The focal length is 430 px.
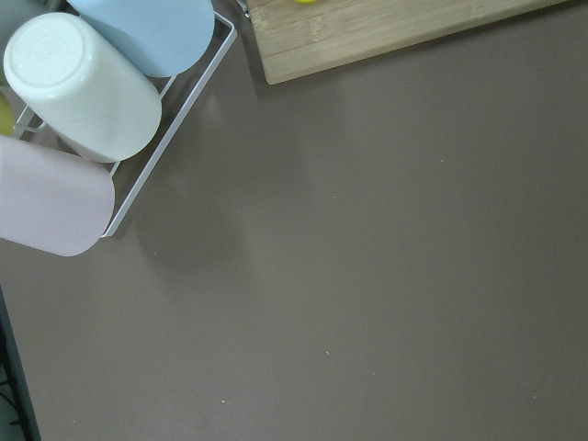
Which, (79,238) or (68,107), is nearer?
(68,107)

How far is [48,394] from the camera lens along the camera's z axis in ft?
1.389

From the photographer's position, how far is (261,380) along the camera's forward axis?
404 mm

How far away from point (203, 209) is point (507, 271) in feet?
0.925

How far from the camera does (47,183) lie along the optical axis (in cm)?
27.2

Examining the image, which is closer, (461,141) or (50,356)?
(461,141)

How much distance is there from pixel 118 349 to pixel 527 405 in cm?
38.4

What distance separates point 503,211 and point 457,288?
8.0 centimetres

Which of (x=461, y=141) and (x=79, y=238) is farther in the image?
(x=461, y=141)

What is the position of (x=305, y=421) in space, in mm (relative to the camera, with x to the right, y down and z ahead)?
(10, 186, 401)

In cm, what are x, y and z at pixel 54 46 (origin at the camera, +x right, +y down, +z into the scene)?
(-13.5, -10.0, 24.0)

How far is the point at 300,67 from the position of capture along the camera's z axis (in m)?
0.374

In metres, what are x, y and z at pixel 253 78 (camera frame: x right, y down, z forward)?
(-0.038, -0.133, 0.394)

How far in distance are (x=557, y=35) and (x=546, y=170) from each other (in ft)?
0.386

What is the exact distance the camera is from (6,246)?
0.422 metres

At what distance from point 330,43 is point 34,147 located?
0.804 feet

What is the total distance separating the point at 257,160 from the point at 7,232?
0.672 feet

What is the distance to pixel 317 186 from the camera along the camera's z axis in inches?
15.46

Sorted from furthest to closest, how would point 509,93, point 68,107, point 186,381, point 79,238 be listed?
1. point 186,381
2. point 509,93
3. point 79,238
4. point 68,107

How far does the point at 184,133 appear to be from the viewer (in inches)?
15.83

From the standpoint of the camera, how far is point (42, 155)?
27.6 centimetres

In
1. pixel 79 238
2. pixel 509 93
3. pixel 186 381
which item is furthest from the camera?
pixel 186 381

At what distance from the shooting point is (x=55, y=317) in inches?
16.53
